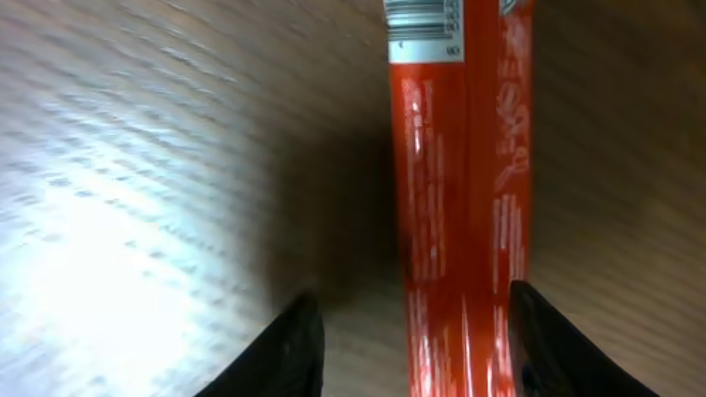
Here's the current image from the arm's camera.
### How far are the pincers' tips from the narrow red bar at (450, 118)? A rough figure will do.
Close to 0.04 meters.

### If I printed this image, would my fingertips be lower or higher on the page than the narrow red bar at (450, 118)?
The fingertips are lower in the image.

